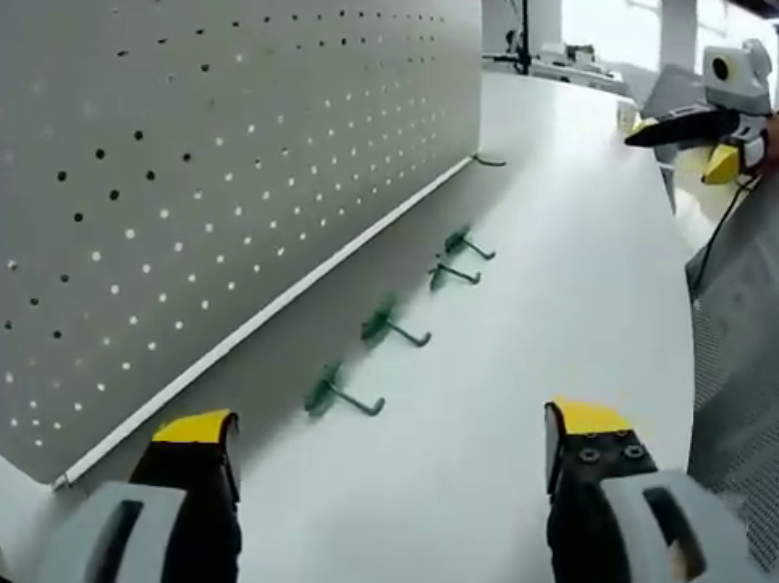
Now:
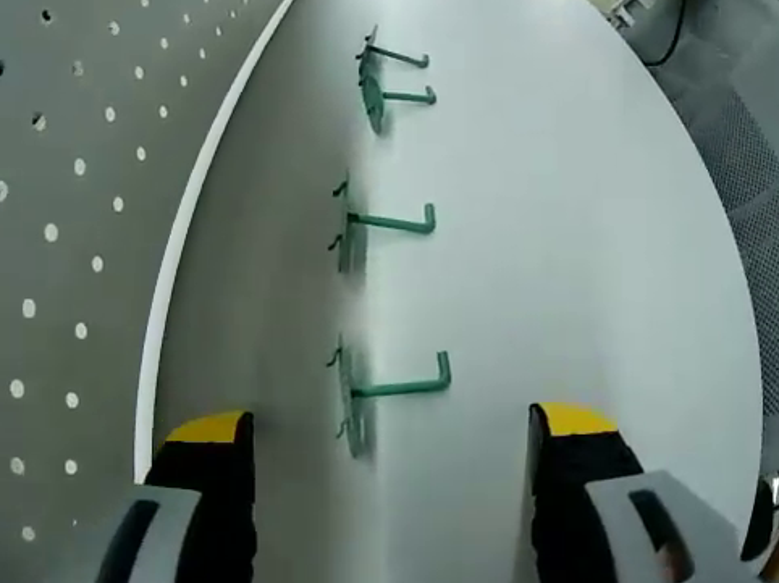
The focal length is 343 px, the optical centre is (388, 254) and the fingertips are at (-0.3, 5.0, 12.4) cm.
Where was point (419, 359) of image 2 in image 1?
[370, 394]
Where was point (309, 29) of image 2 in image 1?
[433, 211]
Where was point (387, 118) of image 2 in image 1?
[442, 282]
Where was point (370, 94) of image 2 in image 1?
[436, 264]
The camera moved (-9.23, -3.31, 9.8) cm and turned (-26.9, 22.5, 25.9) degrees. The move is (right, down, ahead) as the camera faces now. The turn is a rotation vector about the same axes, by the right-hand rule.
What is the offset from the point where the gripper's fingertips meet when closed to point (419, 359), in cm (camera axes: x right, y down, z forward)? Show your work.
Match in image 1: (370, 394)
Lens distortion: small
Without the rotation = (370, 394) rotated by (26.9, -22.5, -25.9) degrees = (263, 258)
Parallax in x = 263 - 419 = -156 px
Pixels from centre = 263 - 388 = -125 px
Depth = (focal length × move right - pixels from centre × move ahead) / parallax = (343 × (-9.23) - (-125) × 9.8) / (-156) = (-3165.89 - (-1225)) / (-156) = -1940.89 / (-156) = 12.4 cm
Right of the camera ≈ 1.2 cm
Down from the camera ≈ 4.0 cm
From the fingertips = (right, down, depth) - fingertips = (1.2, 4.0, 12.4) - (-0.3, 5.0, 12.4) = (1.5, -1.0, 0.0) cm
Is that point where the fingertips would close? maybe
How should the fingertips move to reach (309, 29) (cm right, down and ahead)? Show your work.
Match in image 1: (433, 211)
Lens distortion: too large to triangulate
Depth ≈ 23.4 cm
Right of the camera ≈ -6.6 cm
Down from the camera ≈ -18.6 cm
From the fingertips = (right, down, depth) - fingertips = (-6.6, -18.6, 23.4) - (-0.3, 5.0, 12.4) = (-6.3, -23.6, 11.0) cm
Is that point where the fingertips would close? no
